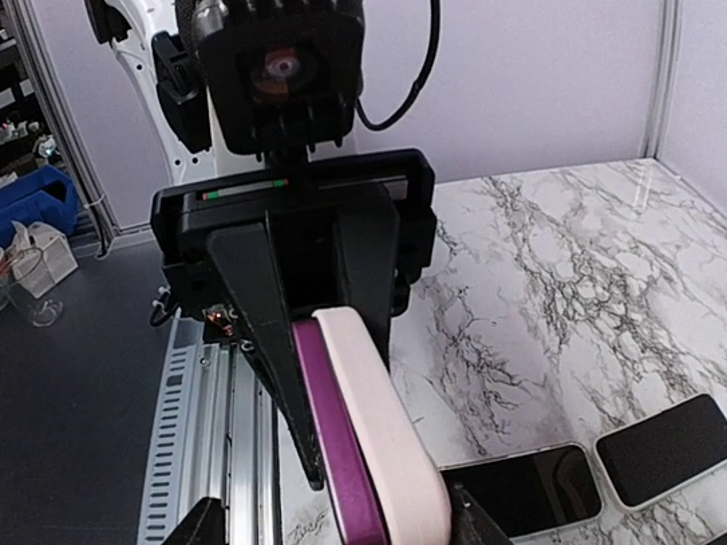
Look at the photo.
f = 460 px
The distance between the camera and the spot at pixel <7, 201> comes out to 0.733 meters.
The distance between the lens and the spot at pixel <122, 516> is 0.338 meters.
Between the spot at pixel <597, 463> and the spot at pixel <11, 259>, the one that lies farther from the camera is the spot at pixel <11, 259>.
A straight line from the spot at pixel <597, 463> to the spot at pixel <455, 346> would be 0.188 meters long.
